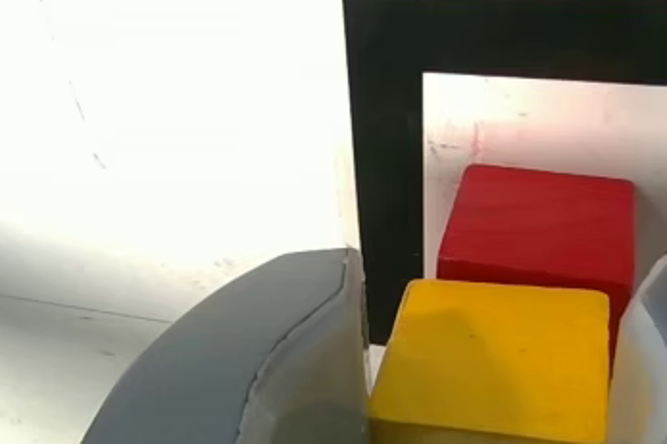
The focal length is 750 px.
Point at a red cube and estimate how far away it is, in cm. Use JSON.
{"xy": [525, 227], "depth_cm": 16.1}
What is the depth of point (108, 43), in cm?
18.9
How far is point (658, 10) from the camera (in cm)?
14.9
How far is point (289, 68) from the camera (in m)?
0.180
